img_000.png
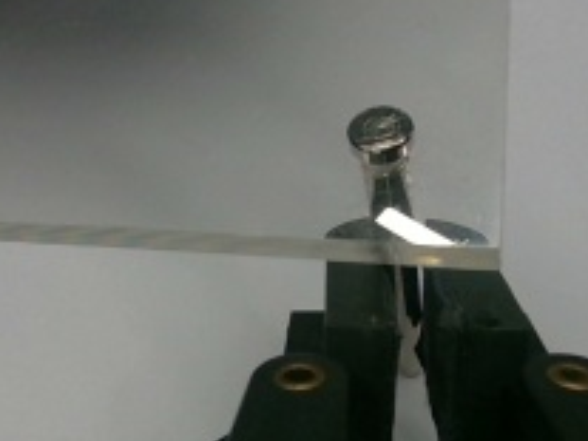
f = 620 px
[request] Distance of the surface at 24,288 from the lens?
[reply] about 14.0 centimetres
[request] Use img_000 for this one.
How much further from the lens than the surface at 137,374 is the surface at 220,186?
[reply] about 3.8 centimetres
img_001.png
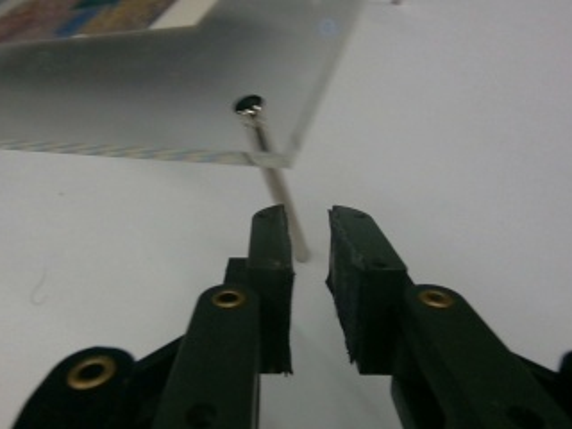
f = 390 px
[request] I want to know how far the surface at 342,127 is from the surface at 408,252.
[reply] about 7.4 centimetres
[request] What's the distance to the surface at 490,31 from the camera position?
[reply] about 23.8 centimetres
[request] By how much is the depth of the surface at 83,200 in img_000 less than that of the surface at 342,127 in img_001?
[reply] 2.5 centimetres
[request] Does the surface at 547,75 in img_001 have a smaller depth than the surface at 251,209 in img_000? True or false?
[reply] false
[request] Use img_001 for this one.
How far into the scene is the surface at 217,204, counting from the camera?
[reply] about 16.2 centimetres
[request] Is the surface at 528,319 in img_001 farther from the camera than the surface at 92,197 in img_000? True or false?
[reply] false
